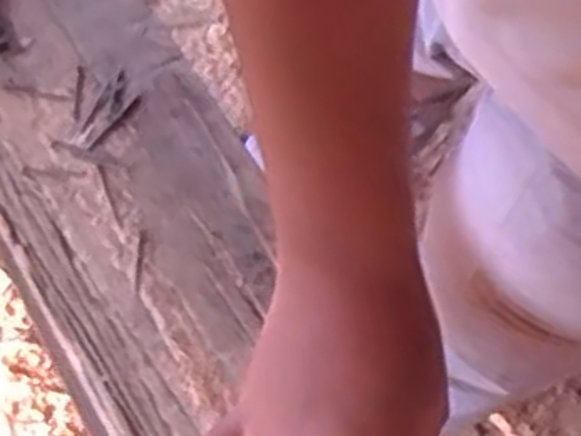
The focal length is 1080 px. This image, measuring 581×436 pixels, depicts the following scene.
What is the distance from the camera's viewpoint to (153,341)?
0.601 metres

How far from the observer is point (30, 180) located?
641 mm

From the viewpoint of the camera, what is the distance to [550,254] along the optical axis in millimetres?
604

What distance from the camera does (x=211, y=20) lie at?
147.7cm

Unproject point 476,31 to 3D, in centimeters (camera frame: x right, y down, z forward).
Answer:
(9.3, -9.4, 55.5)

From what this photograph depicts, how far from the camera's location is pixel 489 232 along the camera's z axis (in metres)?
0.656

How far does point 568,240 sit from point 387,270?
175mm

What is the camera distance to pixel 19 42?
678 millimetres

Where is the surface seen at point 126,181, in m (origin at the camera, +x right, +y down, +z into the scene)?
(-0.100, -0.022, 0.645)

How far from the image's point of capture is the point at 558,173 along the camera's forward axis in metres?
0.562

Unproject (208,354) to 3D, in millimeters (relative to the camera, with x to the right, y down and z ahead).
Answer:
(-47, 77, 600)

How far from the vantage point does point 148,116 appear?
0.667 m

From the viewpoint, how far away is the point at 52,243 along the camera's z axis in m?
0.624
